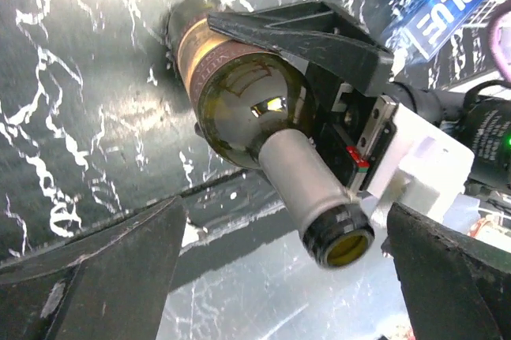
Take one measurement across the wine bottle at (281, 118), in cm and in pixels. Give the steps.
Physical size ≈ 6.3 cm
Edge pixels: (233, 163), (310, 92)
Size in the image = √((310 - 233)² + (163 - 92)²) = 105 px
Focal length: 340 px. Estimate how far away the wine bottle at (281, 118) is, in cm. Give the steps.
Distance from the camera = focal length · physical size / size in the image = 340 · 6.3 / 105 = 20.4 cm
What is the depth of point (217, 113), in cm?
19.9
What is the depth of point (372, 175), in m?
0.195
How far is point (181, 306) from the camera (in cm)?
45.1
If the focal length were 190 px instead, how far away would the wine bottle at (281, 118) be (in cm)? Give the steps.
Distance from the camera = focal length · physical size / size in the image = 190 · 6.3 / 105 = 11.4 cm
